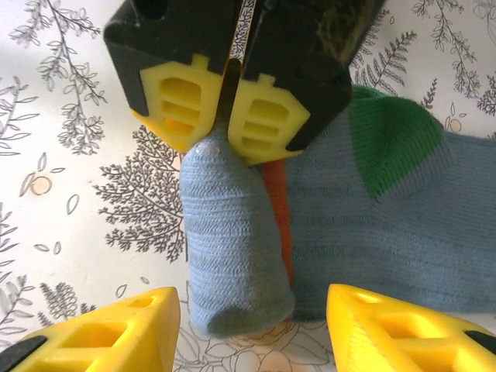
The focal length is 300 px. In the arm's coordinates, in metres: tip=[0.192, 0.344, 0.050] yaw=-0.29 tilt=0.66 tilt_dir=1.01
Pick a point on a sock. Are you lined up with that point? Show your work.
Sock: at (242, 294)
Going straight down, the gripper lands at: (251, 298)
Gap right in the image ≈ -0.002 m
Gap up in the image ≈ 0.001 m
Image right, in the arm's axes = (cos(yaw), sin(yaw)) = (cos(-0.29), sin(-0.29)) = (0.958, -0.286)
Image up, in the arm's axes = (-sin(yaw), cos(yaw)) = (0.286, 0.958)
Move = gap right × image right + gap up × image up = -0.002 × (0.958, -0.286) + 0.001 × (0.286, 0.958) = (-0.002, 0.002) m
Goal = tip + move = (0.192, 0.344) + (-0.002, 0.002) = (0.190, 0.346) m
Distance to move = √((-0.002)² + 0.002²) = 0.003 m
Lined up (within 0.02 m)? 0.003 < 0.02, so yes
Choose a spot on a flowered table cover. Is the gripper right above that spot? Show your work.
Flowered table cover: at (91, 235)
Going straight down, the gripper lands at: (251, 298)
Gap right in the image ≈ -0.058 m
Gap up in the image ≈ 0.021 m
Image right, in the arm's axes = (cos(yaw), sin(yaw)) = (cos(-0.29), sin(-0.29)) = (0.958, -0.286)
Image up, in the arm's axes = (-sin(yaw), cos(yaw)) = (0.286, 0.958)
Move = gap right × image right + gap up × image up = -0.058 × (0.958, -0.286) + 0.021 × (0.286, 0.958) = (-0.050, 0.037) m
Goal = tip + move = (0.192, 0.344) + (-0.050, 0.037) = (0.142, 0.381) m
Distance to move = √((-0.050)² + 0.037²) = 0.062 m
Lined up (within 0.02 m)? 0.062 ≥ 0.02, so no
